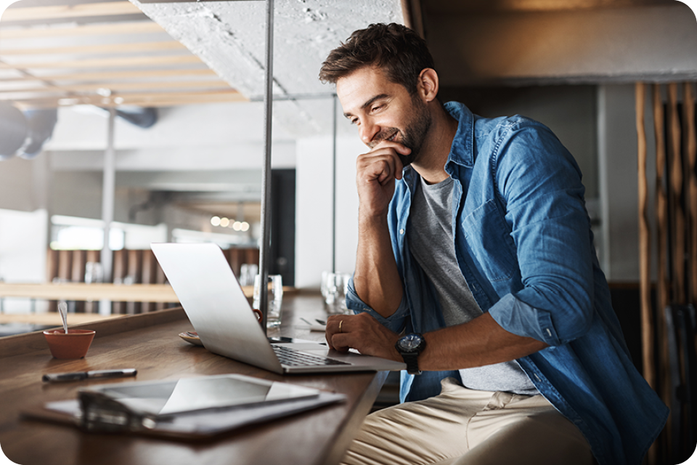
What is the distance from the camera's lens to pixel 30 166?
7418mm

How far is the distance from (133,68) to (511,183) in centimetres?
351

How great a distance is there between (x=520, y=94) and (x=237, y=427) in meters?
4.54

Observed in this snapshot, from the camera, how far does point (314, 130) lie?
350 cm

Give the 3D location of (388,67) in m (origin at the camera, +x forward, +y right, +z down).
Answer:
(1.34, 0.11, -0.44)

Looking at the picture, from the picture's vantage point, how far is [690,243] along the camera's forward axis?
3244 millimetres

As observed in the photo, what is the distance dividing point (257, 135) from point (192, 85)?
168cm

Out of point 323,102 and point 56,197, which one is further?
point 56,197

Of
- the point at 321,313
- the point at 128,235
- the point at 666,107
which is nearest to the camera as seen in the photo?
the point at 321,313

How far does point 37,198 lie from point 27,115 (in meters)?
2.50

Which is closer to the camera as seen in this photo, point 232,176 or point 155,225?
point 232,176

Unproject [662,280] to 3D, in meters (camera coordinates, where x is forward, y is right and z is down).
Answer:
(3.21, 2.00, 0.30)

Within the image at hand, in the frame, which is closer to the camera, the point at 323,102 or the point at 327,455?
the point at 327,455

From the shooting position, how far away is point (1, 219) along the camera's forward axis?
7.10 metres

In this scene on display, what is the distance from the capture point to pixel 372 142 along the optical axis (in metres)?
1.42

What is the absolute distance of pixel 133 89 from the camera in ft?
13.8

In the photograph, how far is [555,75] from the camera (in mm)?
2906

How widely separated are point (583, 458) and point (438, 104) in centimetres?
94

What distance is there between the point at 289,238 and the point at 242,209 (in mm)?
6486

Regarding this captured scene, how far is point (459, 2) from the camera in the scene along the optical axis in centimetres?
290

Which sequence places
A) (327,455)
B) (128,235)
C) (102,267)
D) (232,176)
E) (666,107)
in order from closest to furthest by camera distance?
(327,455) → (666,107) → (102,267) → (232,176) → (128,235)

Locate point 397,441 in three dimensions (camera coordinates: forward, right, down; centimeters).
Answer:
(118, 11, 49)

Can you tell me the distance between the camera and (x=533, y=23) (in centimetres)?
297
